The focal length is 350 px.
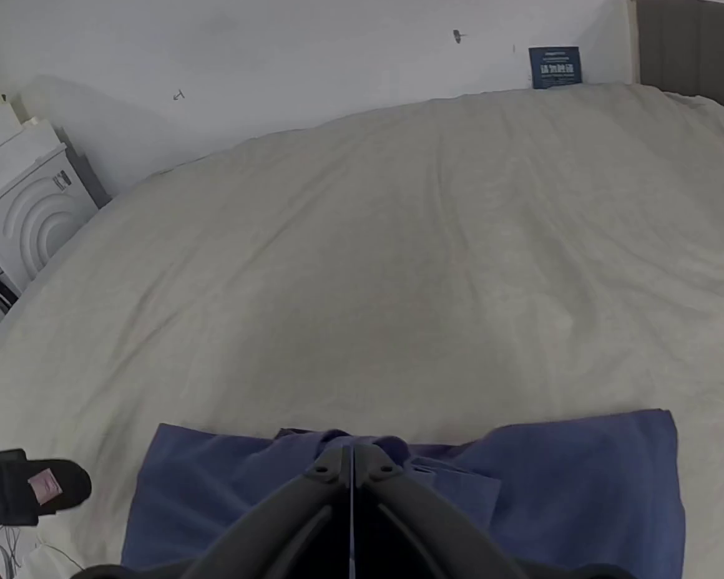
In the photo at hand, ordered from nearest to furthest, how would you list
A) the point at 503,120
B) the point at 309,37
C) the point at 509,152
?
the point at 509,152, the point at 503,120, the point at 309,37

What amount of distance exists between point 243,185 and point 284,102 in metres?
0.538

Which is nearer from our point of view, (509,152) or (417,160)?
(509,152)

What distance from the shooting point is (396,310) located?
1.125ft

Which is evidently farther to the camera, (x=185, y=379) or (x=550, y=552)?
(x=185, y=379)

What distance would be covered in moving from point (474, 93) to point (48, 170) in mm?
1644

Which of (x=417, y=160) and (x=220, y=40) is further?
(x=220, y=40)

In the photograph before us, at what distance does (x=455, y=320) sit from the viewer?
315 millimetres

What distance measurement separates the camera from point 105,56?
94.4cm

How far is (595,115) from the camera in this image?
58.3 cm

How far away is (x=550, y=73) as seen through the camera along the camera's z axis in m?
0.908

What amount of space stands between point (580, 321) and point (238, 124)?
4.102 ft

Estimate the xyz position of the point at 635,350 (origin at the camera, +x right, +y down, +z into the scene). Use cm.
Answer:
(22.8, 4.8, 23.6)

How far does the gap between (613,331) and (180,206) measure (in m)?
0.857

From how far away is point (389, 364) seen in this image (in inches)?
11.79

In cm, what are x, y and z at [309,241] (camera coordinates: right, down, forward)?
(-7.1, -6.6, 47.6)

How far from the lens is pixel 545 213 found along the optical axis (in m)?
0.392

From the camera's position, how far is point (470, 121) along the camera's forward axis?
685 millimetres

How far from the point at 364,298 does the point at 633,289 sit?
27.4 cm

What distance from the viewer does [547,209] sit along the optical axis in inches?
15.62

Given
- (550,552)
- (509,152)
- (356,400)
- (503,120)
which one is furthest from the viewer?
(503,120)

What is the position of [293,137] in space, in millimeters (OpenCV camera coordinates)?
(-196, -445, 964)

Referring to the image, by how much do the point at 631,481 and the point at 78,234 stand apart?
1.474m
